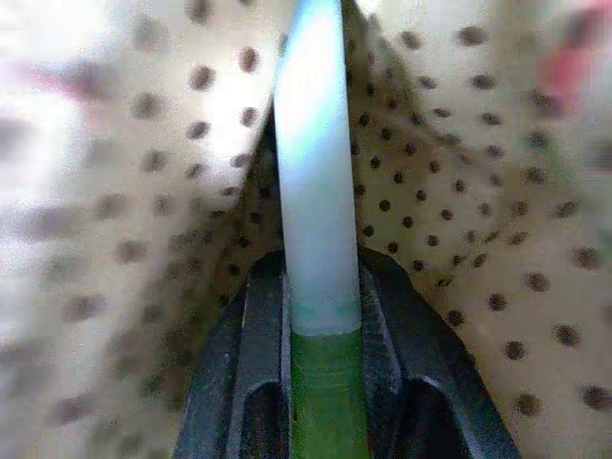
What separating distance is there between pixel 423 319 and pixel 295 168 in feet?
0.12

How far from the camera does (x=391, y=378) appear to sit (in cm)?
6.1

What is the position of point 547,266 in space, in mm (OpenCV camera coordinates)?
(49, 7, 74)

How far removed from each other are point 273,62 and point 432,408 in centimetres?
6.6

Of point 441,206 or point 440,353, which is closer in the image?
point 440,353

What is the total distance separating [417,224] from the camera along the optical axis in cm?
10.5

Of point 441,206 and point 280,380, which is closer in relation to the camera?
point 280,380

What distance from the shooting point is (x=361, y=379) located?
0.255 feet

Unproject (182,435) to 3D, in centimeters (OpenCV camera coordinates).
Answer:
(-1.8, 3.1, 5.6)

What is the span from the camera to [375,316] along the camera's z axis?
71 millimetres

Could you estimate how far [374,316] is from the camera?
0.07 metres

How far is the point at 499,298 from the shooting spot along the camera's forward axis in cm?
8.0

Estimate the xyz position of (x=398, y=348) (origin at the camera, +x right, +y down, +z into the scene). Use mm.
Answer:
(16, 20, 62)

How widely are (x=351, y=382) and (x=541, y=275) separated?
44 mm

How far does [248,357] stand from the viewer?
0.06 metres

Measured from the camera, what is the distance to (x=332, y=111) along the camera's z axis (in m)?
0.07

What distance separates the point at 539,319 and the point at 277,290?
2.03 inches

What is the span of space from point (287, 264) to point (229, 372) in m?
0.03

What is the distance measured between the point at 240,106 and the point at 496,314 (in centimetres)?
6.9

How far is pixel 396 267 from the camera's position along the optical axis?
8.0cm
